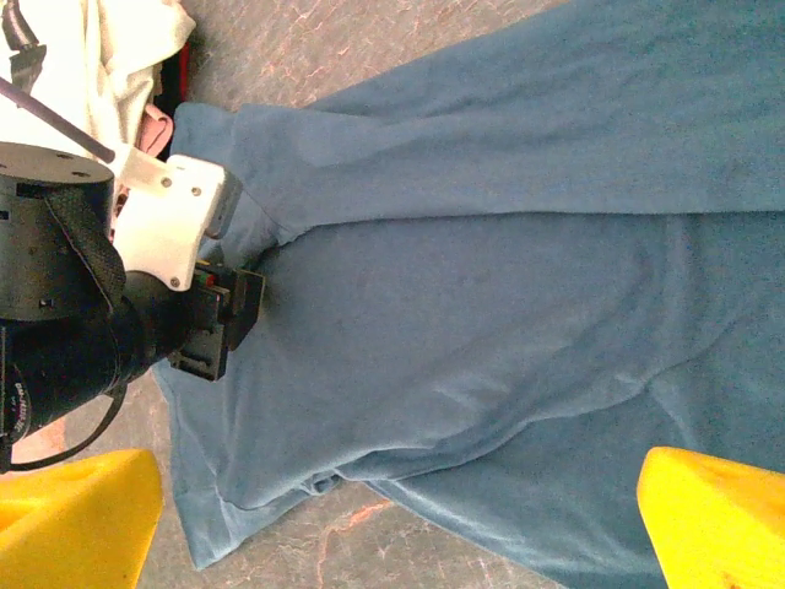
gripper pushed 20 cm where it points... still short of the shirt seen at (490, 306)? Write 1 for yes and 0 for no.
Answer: 0
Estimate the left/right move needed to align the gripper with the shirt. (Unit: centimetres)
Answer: right: 4.9 cm
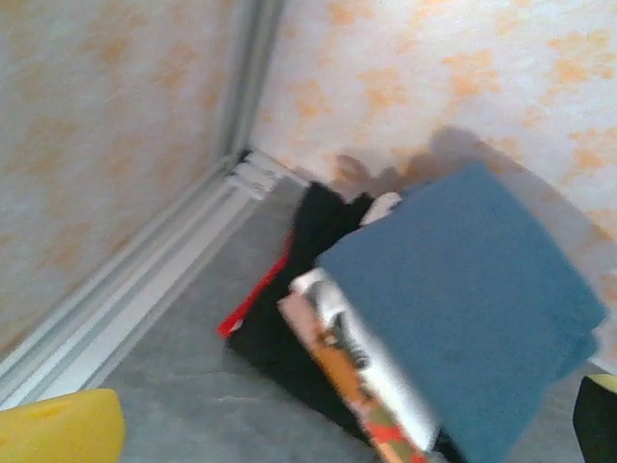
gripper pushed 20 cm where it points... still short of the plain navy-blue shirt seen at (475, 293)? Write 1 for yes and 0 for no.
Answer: 1
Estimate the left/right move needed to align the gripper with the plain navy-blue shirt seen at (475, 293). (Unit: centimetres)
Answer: right: 10.7 cm
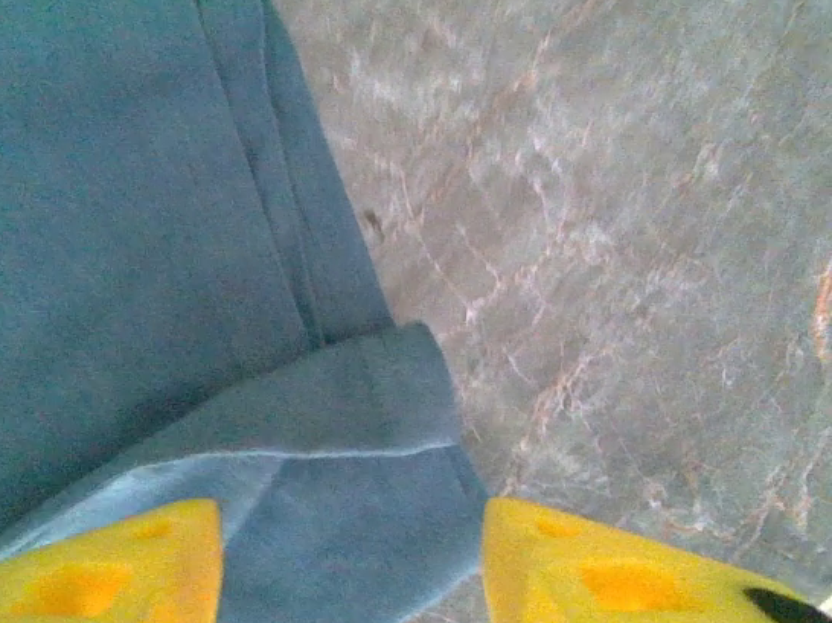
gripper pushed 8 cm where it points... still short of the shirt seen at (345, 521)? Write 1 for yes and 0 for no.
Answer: 0
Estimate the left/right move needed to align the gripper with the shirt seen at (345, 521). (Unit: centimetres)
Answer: left: 0.2 cm
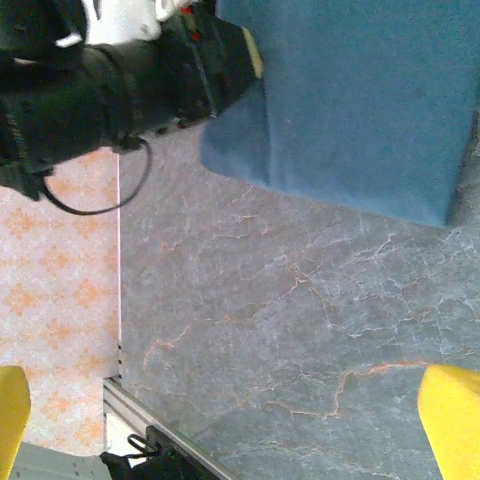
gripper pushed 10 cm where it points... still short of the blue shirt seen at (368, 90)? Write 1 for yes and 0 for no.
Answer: 1
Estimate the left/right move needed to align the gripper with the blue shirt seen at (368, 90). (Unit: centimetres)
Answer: right: 10.0 cm
